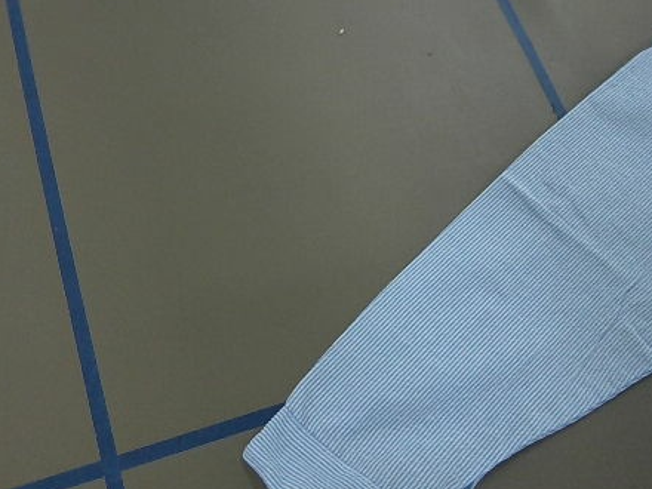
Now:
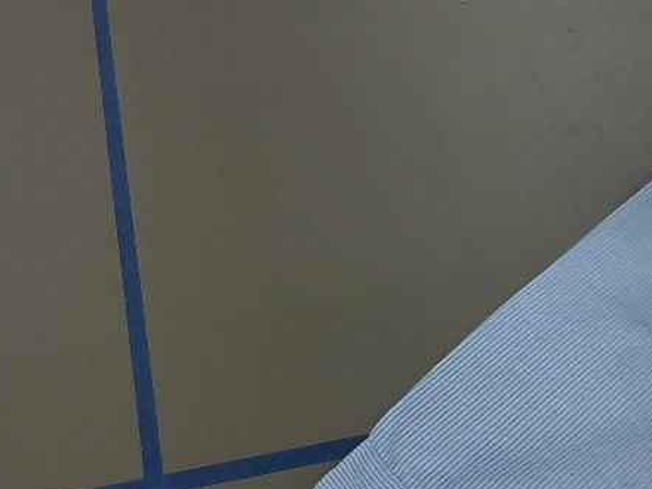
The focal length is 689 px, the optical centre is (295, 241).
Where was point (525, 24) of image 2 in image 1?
[392, 50]
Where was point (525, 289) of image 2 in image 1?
[403, 272]
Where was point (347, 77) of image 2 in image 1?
[246, 105]
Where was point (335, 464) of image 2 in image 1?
[260, 429]
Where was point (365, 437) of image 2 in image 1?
[282, 405]
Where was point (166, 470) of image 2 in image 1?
[119, 451]
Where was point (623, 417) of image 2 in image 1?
[484, 366]
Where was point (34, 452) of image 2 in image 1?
[4, 446]
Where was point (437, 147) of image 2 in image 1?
[326, 160]
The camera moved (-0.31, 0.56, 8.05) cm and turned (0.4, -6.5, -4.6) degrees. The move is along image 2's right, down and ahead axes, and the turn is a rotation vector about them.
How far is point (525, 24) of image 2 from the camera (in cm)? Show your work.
In image 1: (392, 50)
Lens distortion: small
Without the rotation = (392, 50) rotated by (-0.4, 6.5, 4.6) degrees = (488, 62)
Parallax in y = 62 - 24 = 38 px
Pixels from centre = 62 - 241 = -179 px
Depth = (focal length * move down - pixels from centre * move ahead) / parallax = (689 * 0.56 - (-179) * 8.05) / 38 = (385.84 - (-1440.95)) / 38 = 1826.79 / 38 = 48.1 cm
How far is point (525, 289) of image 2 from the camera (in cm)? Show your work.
In image 1: (403, 272)
Lens distortion: small
Without the rotation = (403, 272) rotated by (-0.4, 6.5, 4.6) degrees = (482, 290)
Parallax in x = 482 - 525 = -43 px
Pixels from centre = 482 - 295 = 187 px
Depth = (focal length * move right - pixels from centre * move ahead) / parallax = (689 * (-0.31) - 187 * 8.05) / (-43) = (-213.59 - 1505.35) / (-43) = -1718.94 / (-43) = 40.0 cm
